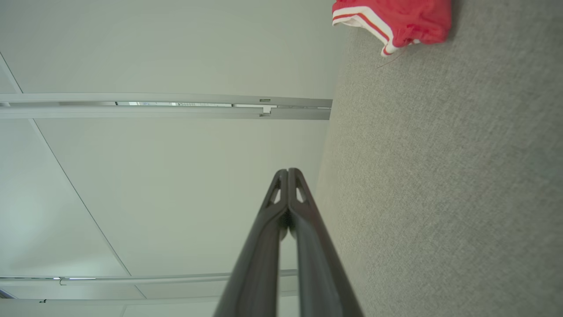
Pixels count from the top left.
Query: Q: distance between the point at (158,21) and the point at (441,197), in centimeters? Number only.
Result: 62.3
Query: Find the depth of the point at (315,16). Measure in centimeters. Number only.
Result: 51.3
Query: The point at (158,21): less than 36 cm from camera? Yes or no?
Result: no
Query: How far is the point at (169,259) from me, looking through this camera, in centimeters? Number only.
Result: 93.5
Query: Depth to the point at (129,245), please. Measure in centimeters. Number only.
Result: 87.0
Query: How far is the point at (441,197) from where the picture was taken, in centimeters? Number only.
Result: 15.2
